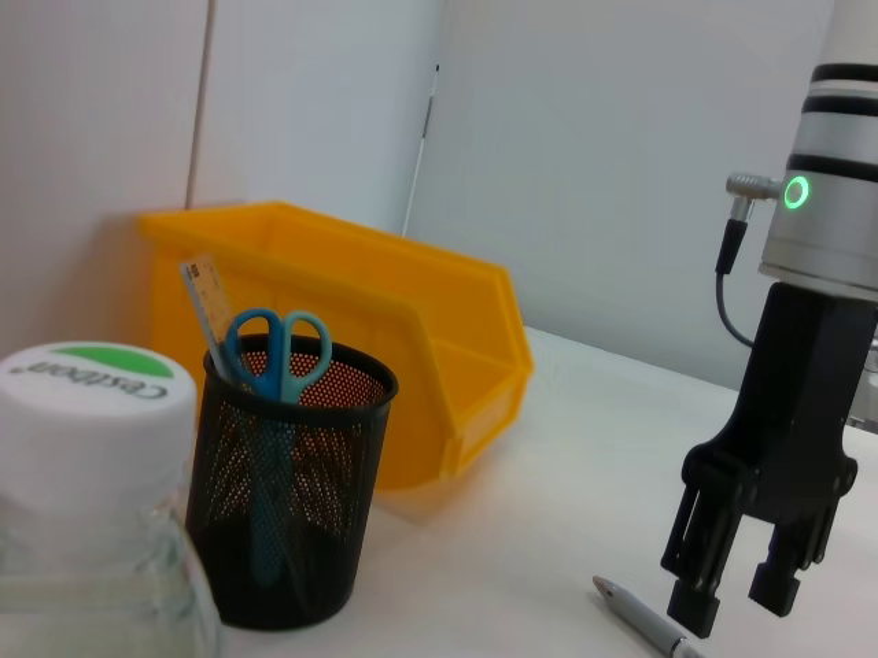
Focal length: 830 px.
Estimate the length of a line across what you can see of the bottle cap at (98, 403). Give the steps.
Real span ≈ 3.1 cm
Opposite edges: (98, 343), (98, 512)
Span in the image = 512 - 343 = 169 px
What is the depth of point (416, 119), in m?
0.893
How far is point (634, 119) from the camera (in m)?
0.839
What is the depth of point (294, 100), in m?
0.642
